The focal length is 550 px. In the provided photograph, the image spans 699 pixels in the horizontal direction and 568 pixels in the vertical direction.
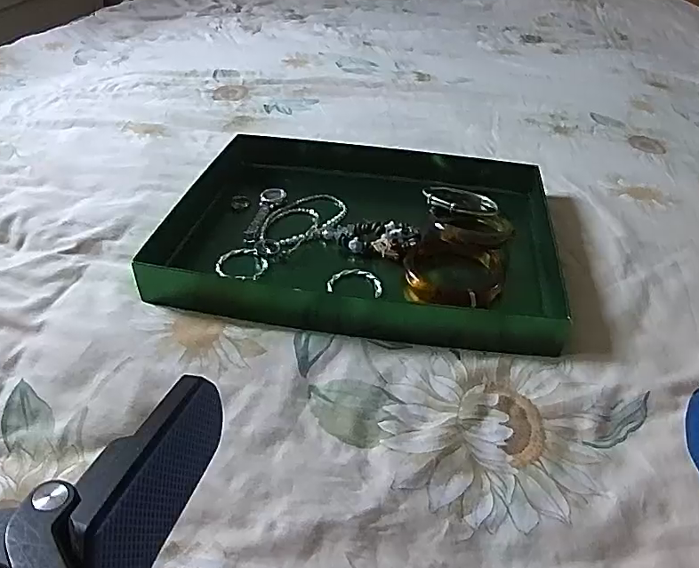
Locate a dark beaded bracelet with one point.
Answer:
(380,237)

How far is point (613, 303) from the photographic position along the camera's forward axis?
37.5cm

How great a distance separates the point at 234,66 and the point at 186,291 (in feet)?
1.96

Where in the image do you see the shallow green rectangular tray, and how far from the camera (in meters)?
(355, 319), 0.353 meters

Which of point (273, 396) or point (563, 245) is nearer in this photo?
point (273, 396)

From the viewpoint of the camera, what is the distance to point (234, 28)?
1095 millimetres

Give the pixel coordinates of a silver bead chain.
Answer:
[301,220]

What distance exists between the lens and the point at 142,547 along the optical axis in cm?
8.3

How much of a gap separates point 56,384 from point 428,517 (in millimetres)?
241

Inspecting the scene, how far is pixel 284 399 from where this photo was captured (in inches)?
12.40

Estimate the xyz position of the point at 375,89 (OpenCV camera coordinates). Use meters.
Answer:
(0.032, -0.272, 0.738)

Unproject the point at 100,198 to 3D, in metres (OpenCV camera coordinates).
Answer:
(-0.247, -0.075, 0.495)

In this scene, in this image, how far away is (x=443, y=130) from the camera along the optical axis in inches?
24.91

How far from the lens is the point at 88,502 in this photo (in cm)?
7.5

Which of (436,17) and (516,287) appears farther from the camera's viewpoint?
(436,17)

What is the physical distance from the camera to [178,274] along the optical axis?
0.36 metres

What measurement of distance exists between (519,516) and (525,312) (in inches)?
6.51

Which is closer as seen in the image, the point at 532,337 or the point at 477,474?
the point at 477,474

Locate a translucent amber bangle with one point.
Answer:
(453,278)

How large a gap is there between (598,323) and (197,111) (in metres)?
0.55

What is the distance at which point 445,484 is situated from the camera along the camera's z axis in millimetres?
271
